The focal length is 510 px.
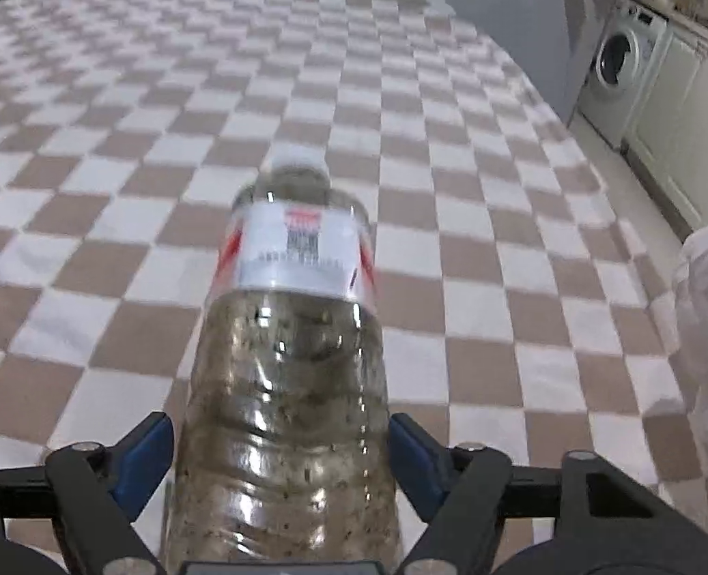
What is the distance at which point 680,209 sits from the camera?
6.531ft

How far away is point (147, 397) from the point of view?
186mm

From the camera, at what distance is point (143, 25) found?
19.75 inches

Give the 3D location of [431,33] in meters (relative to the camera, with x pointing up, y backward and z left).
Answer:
(0.356, -0.651, -0.118)

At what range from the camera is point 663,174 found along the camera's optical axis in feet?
6.94

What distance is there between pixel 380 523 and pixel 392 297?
15.5 centimetres

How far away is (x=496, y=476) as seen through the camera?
0.09 meters

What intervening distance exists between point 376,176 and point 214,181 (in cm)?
10.7

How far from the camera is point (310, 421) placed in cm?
11.9

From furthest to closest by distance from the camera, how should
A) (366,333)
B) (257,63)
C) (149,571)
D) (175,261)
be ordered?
(257,63) > (175,261) > (366,333) > (149,571)

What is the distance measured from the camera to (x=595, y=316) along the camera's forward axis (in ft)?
0.93

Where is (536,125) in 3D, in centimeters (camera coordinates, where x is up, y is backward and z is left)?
(15.9, -46.5, -18.4)

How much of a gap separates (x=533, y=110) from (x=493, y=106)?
50mm

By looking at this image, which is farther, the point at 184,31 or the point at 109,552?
the point at 184,31

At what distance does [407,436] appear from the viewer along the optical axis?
0.390 ft

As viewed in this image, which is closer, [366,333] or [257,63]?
[366,333]

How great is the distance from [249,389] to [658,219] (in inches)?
98.24
